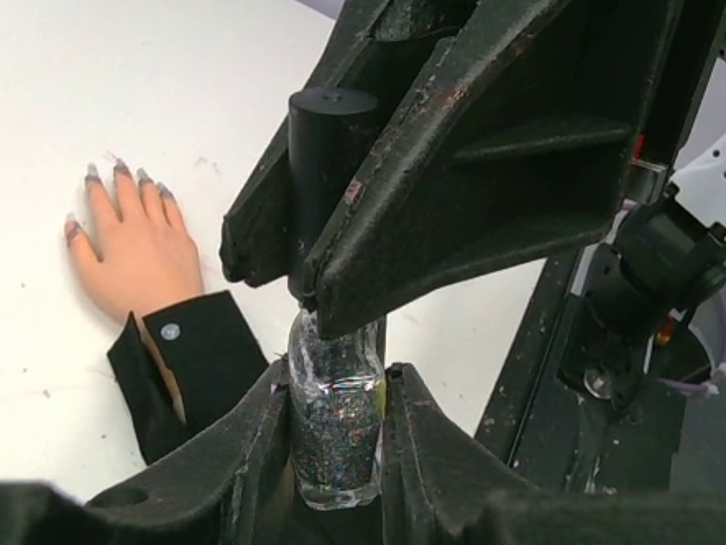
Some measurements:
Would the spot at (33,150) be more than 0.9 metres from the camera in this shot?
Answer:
No.
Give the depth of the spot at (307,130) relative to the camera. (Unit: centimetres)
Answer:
Looks like 10.0 centimetres.
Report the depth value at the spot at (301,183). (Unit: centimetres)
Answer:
Looks like 10.5 centimetres.
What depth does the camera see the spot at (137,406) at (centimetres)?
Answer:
It's roughly 41.1 centimetres from the lens.
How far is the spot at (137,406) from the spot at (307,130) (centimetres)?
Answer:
The distance is about 35.7 centimetres.
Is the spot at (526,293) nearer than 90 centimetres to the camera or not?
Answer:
Yes.
